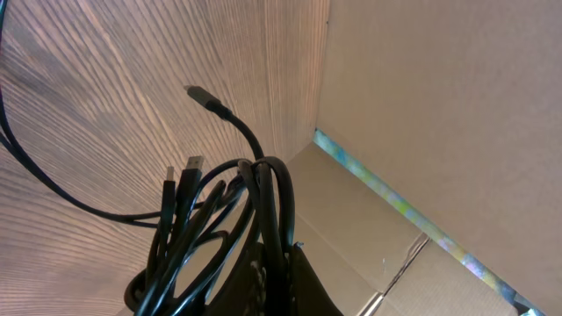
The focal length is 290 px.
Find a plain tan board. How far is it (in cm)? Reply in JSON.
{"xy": [357, 223], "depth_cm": 81.6}
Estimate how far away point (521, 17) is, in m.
0.34
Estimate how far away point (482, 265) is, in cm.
70.7
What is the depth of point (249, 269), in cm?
7.4
